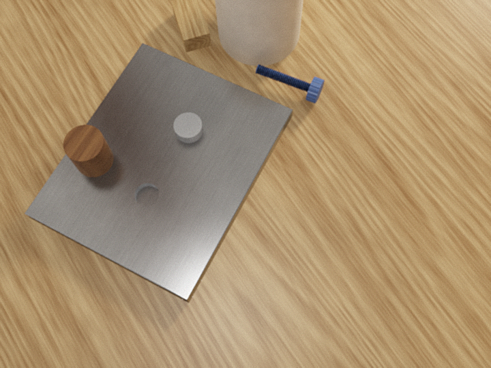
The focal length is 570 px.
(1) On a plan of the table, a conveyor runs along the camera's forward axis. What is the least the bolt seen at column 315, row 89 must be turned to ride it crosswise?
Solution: 24°
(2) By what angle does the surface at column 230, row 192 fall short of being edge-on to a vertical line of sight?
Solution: 90°
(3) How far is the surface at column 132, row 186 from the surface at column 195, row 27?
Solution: 6 inches
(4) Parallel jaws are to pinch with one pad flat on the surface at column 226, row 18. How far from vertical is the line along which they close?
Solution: 90°
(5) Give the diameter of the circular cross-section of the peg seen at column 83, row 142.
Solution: 1 inch
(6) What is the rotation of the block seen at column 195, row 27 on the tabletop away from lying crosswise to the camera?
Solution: 73°
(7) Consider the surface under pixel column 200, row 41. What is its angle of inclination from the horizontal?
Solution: 90°
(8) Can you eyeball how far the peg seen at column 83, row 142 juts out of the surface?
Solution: 1 inch
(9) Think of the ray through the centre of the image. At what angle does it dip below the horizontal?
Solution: 69°
